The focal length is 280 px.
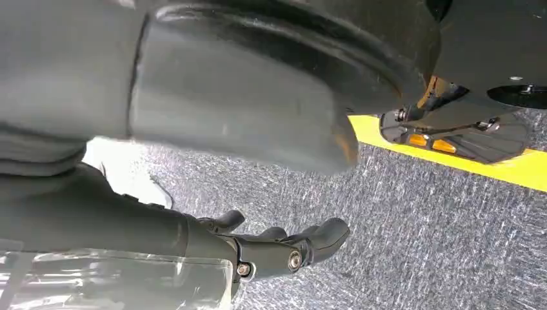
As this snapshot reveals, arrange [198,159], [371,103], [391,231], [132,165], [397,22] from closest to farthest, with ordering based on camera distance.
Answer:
[397,22]
[371,103]
[391,231]
[198,159]
[132,165]

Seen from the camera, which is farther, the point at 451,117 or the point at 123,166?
the point at 123,166

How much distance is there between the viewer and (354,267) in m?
0.59

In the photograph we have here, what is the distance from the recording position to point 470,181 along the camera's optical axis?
47.1 cm

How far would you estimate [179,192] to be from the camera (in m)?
1.03

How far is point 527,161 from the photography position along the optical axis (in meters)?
0.42

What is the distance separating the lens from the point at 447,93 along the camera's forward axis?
0.26 meters

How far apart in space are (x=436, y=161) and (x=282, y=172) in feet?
1.19

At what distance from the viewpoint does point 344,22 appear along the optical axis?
2.69 inches

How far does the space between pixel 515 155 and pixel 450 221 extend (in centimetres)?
14.4

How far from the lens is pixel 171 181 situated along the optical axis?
1.07 metres

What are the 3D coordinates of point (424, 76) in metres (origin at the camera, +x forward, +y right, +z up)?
(0.089, 0.048, 0.026)

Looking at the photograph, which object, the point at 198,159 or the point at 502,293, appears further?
the point at 198,159

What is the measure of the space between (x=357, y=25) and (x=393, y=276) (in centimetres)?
57.7

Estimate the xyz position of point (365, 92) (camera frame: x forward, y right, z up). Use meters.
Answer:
(0.096, 0.032, 0.022)

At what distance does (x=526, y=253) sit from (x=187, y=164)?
3.035 feet

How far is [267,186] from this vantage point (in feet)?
2.52

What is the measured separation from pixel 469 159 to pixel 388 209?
168 millimetres

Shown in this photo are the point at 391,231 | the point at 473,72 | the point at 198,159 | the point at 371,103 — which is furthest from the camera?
the point at 198,159

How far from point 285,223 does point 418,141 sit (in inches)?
14.50

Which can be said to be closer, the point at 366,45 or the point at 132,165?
the point at 366,45

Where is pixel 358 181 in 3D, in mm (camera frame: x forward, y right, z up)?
(603, 183, -53)

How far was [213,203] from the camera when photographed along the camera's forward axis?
0.91 metres
